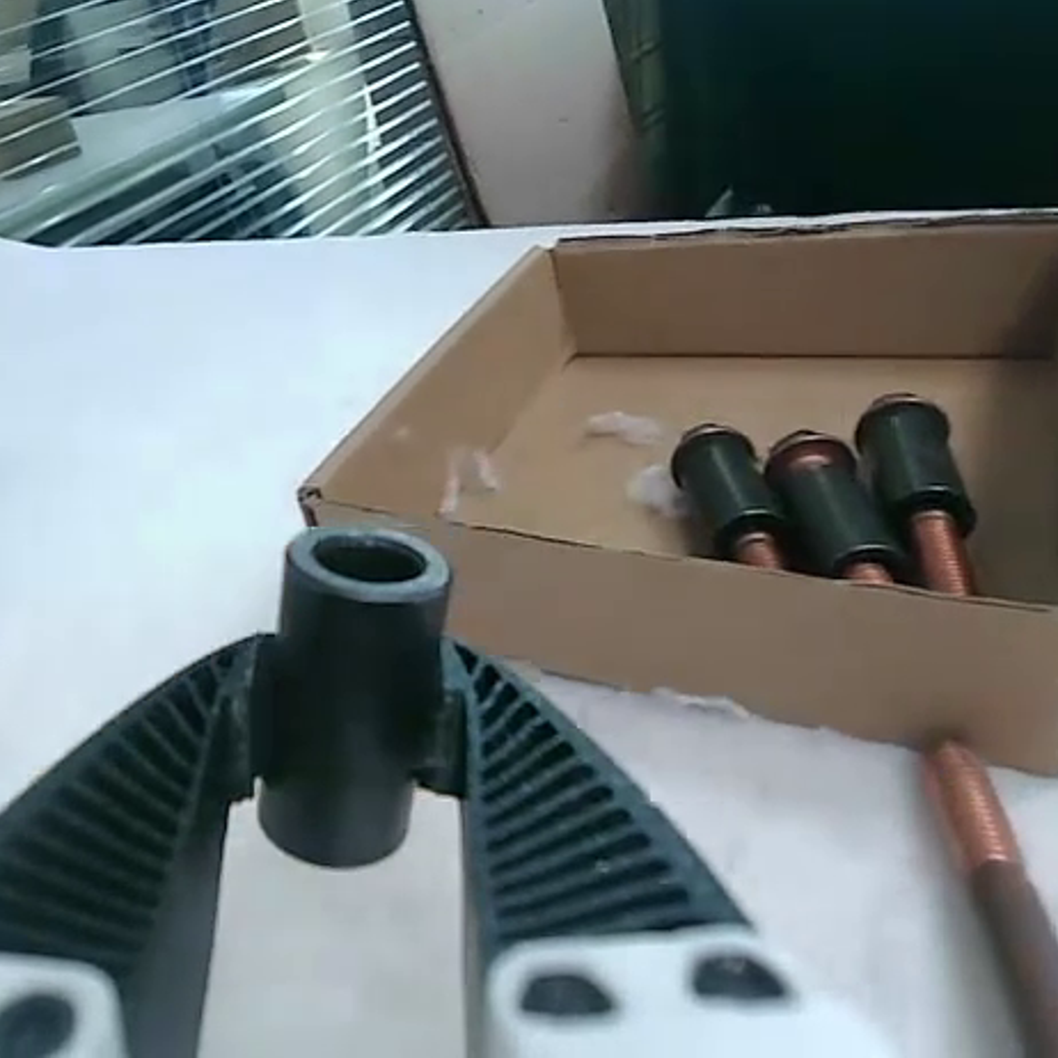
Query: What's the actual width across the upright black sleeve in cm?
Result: 2.2
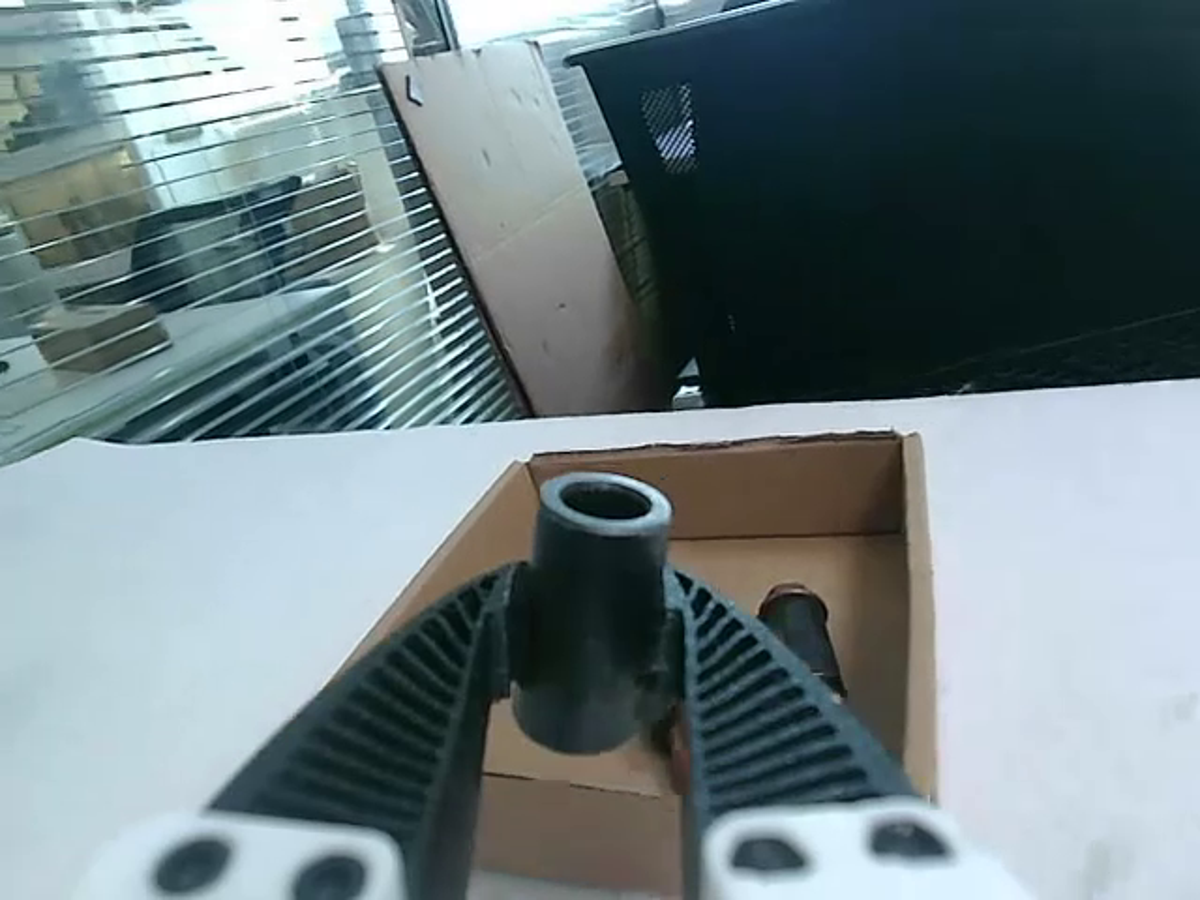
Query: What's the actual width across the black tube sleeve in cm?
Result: 2.0
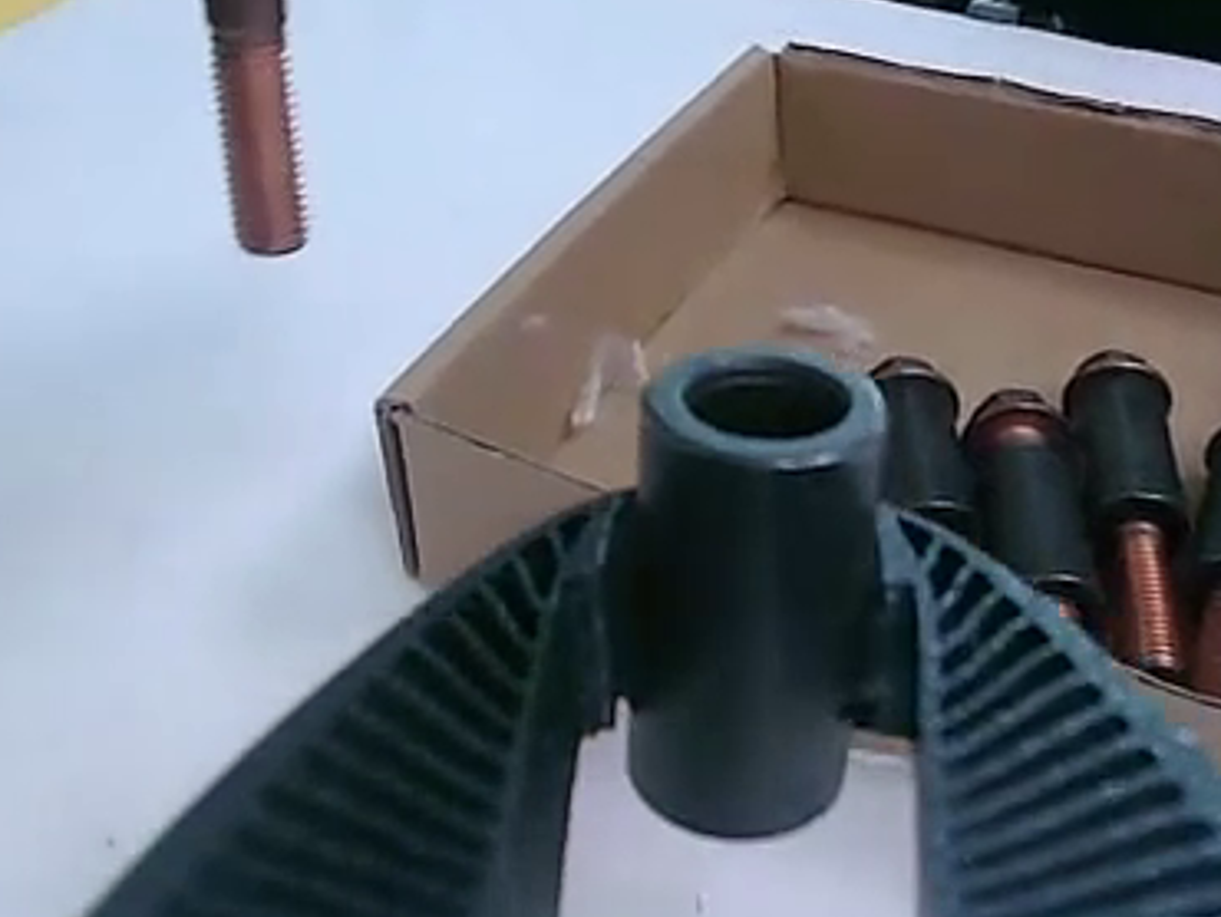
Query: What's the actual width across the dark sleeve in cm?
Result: 2.2
